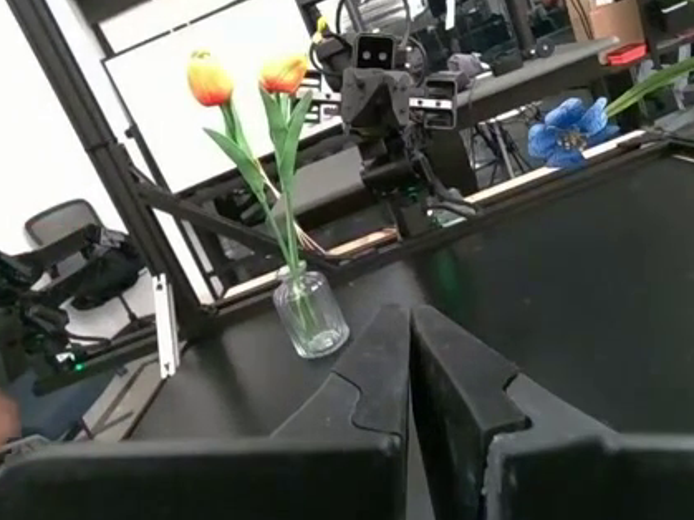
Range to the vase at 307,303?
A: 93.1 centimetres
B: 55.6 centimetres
B
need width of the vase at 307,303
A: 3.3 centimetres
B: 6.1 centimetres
B
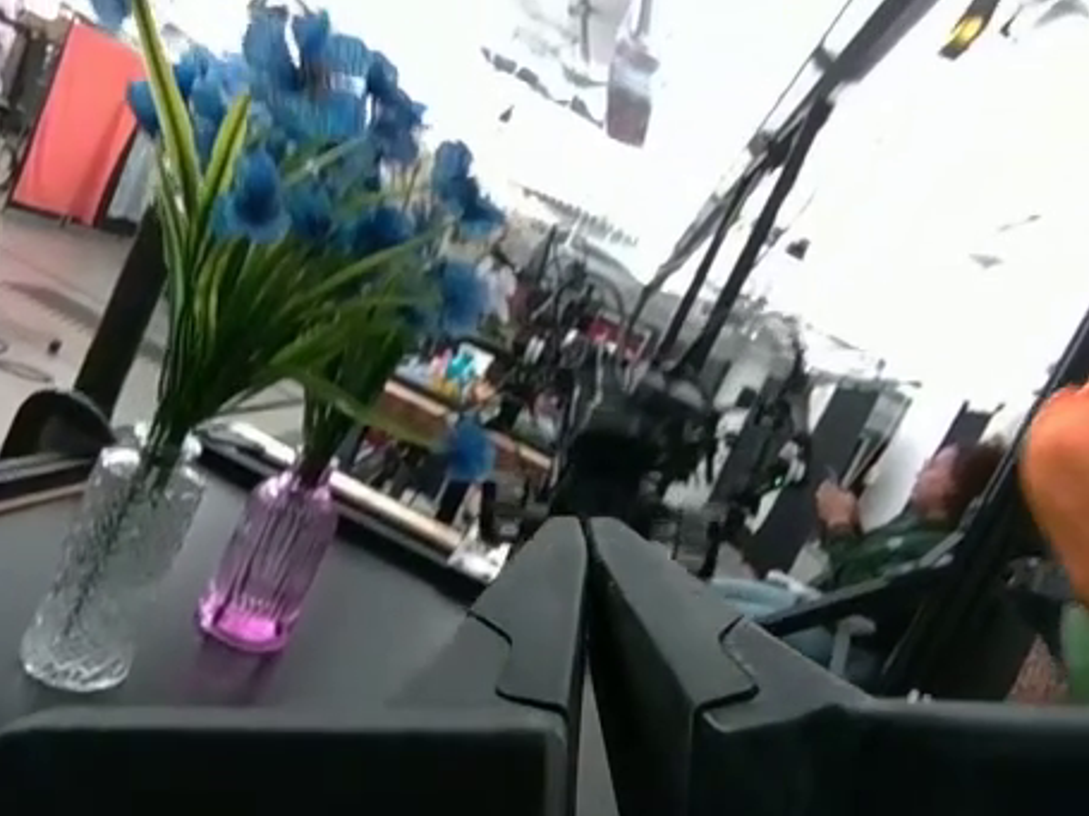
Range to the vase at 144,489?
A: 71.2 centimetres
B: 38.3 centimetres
B
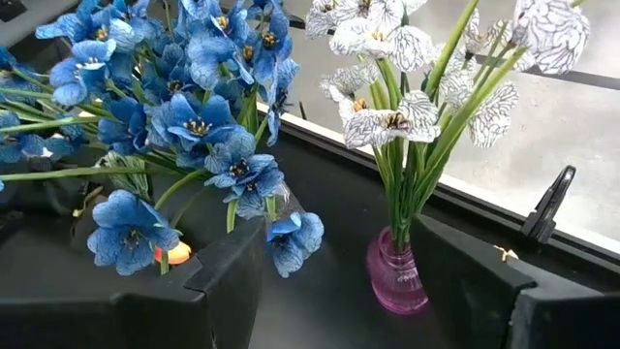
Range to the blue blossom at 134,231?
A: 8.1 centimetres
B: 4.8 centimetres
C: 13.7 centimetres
C
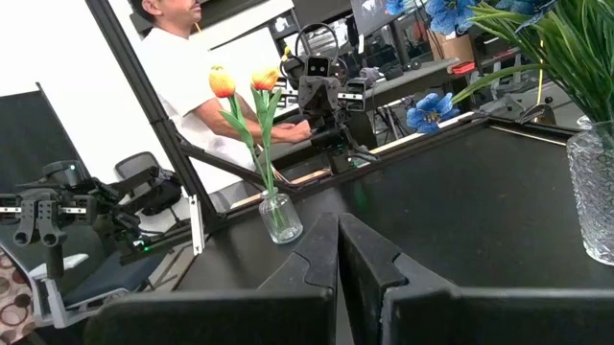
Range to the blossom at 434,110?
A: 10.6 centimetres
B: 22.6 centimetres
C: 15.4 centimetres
B
